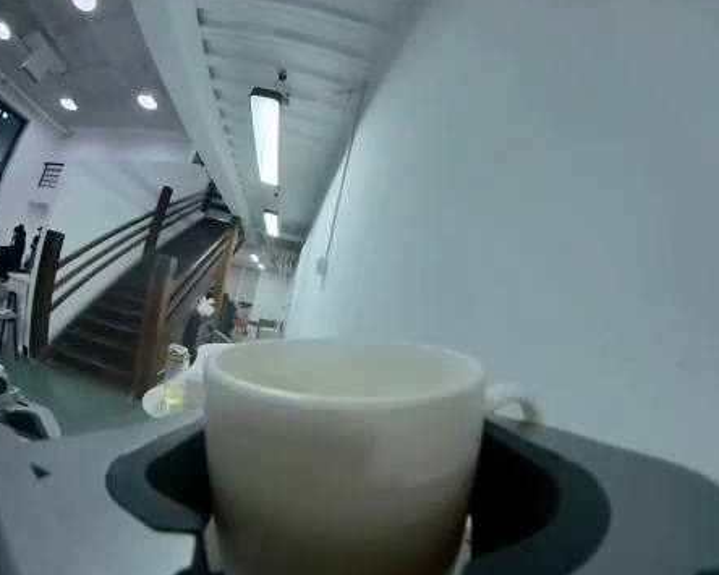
What's the distance to the spot at (420,319) from the camera position?
From the viewpoint of this photo, the spot at (420,319) is 352 millimetres away.
Quick one: depth of the spot at (565,230)?
The distance from the camera to the spot at (565,230) comes out to 164 millimetres.
Give an estimate of the distance between the spot at (418,324) and the spot at (222,284).
Measured in 3D, the distance from the spot at (418,324) to the spot at (222,284) is 4146 millimetres.
distance from camera to the spot at (222,284)?
From where the picture was taken, the spot at (222,284) is about 3746 millimetres away.
Need depth of the spot at (156,242) from the camera.
The camera is separated from the spot at (156,242) by 3507 millimetres.
Give me the depth of the spot at (418,324).
The estimated depth of the spot at (418,324) from the camera is 351 millimetres.
